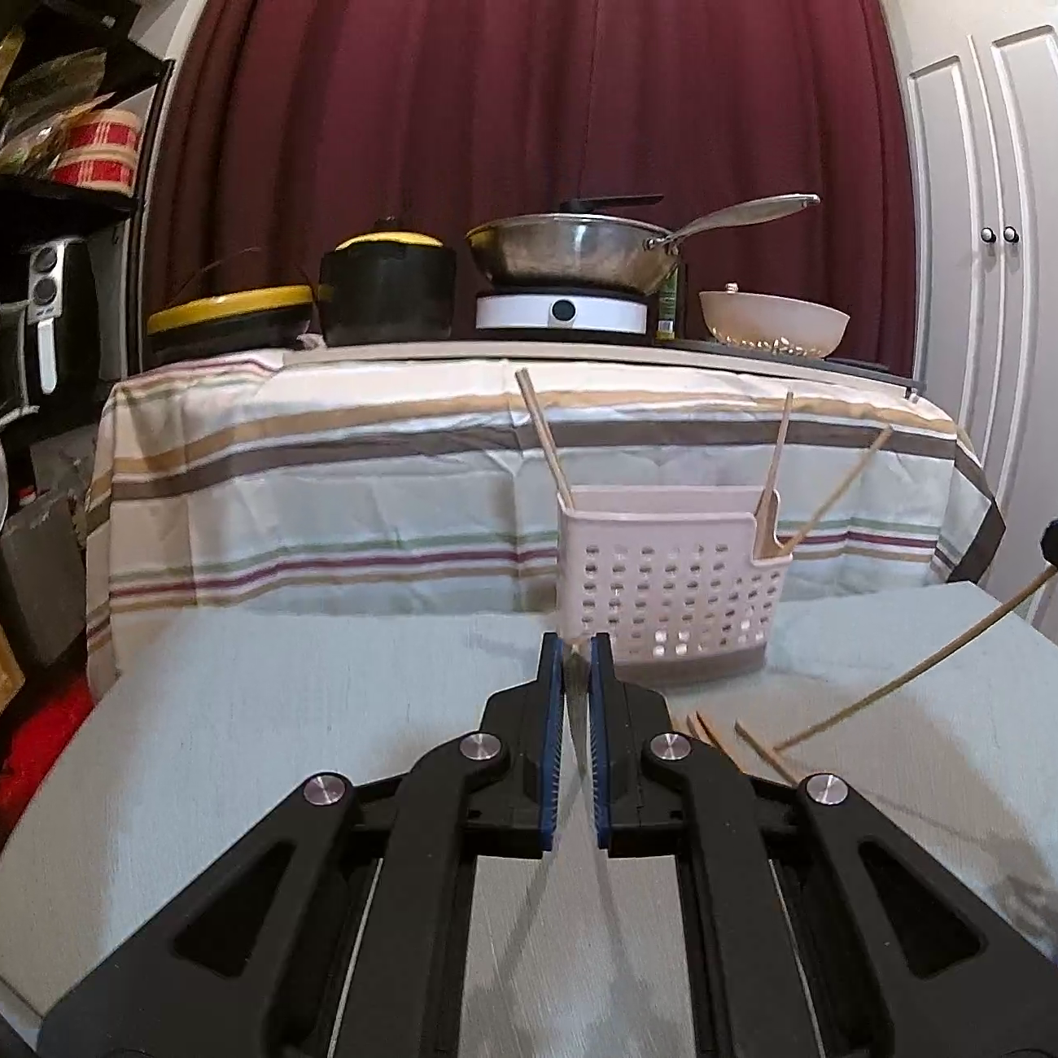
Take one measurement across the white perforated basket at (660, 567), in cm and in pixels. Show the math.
Actual size ≈ 14.3 cm
Edge pixels: (674, 487), (675, 668)
Size in the image = √((675 − 674)² + (668 − 487)²) = 181 px
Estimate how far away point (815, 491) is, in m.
0.577
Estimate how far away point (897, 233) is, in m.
0.796
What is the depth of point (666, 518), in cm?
33.1
